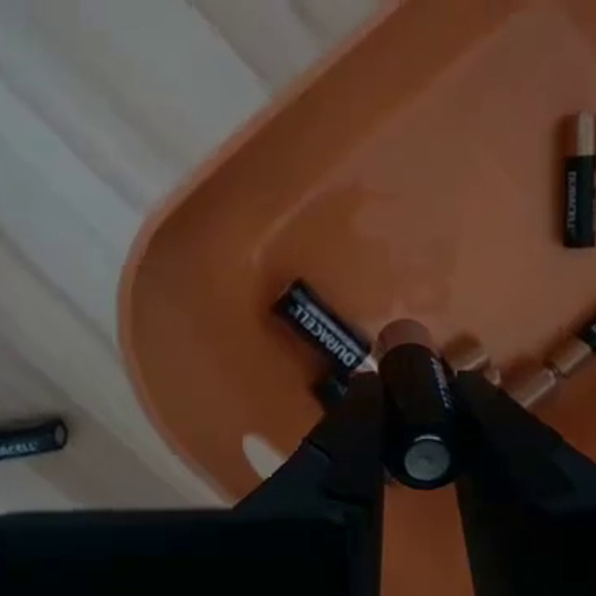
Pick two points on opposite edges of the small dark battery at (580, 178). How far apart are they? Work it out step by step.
True span ≈ 4.3 cm
Edges: (580, 113), (580, 247)
Span in the image = 247 - 113 = 134 px
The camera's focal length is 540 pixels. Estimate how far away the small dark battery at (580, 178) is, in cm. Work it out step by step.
Distance from the camera = focal length * true span / span in the image = 540 * 4.3 / 134 = 17.3 cm
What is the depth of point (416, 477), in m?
0.085
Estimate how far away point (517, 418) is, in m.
0.081
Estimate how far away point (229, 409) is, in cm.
12.8
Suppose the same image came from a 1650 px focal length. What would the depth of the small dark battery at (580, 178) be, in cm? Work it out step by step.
Distance from the camera = focal length * true span / span in the image = 1650 * 4.3 / 134 = 52.9 cm
